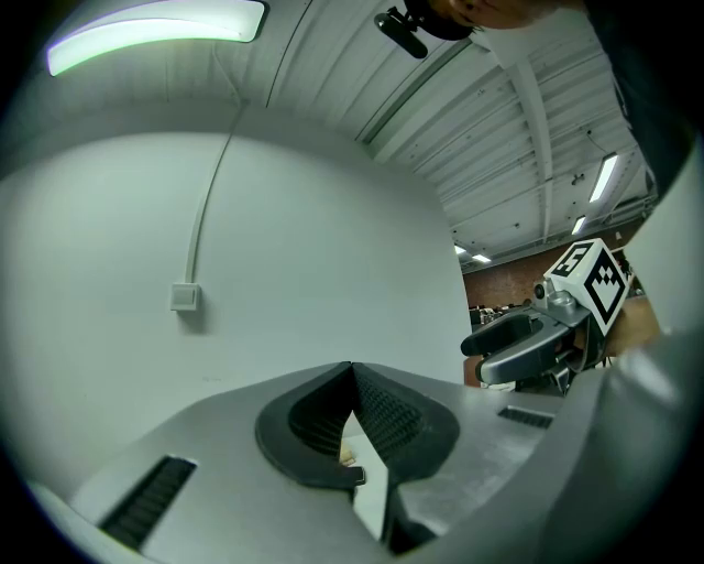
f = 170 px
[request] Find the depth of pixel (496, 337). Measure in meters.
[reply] roughly 0.175 meters
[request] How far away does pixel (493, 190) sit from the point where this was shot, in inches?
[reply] roughly 69.0 inches
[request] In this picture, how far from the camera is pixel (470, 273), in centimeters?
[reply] roughly 552.0 centimeters
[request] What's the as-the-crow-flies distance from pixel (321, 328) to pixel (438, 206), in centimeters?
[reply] roughly 178.2 centimeters
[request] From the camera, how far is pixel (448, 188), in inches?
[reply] roughly 71.2 inches
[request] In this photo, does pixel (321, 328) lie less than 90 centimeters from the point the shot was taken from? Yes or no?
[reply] yes
